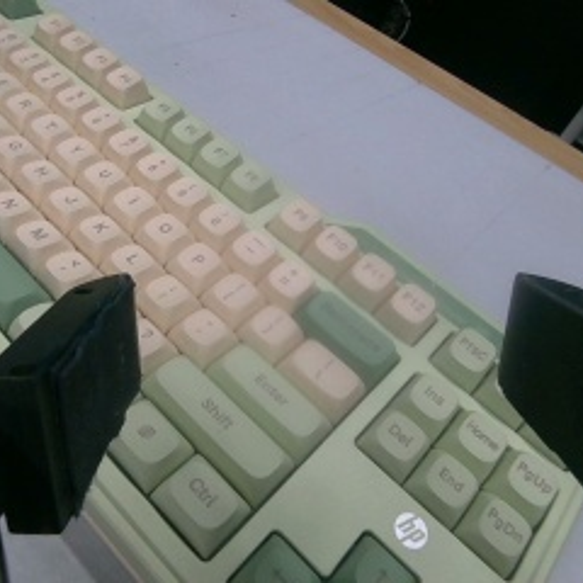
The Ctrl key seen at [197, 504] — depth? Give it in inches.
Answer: 5.5 in
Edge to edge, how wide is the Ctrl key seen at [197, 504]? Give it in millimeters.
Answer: 21 mm
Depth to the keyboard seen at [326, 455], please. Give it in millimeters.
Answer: 163 mm
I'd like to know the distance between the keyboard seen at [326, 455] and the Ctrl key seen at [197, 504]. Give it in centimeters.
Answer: 4.3 cm
